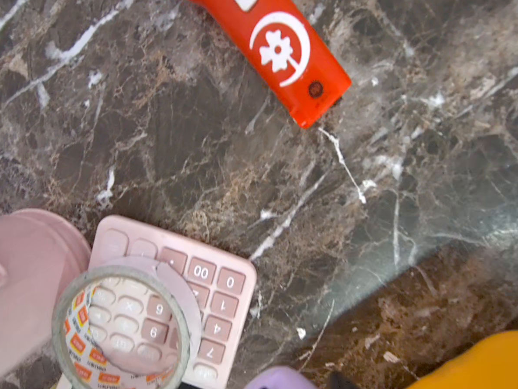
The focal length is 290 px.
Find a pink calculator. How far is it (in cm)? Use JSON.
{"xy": [126, 325], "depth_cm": 19.8}
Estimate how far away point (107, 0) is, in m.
0.190
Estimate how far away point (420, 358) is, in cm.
21.5
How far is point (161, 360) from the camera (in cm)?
19.9
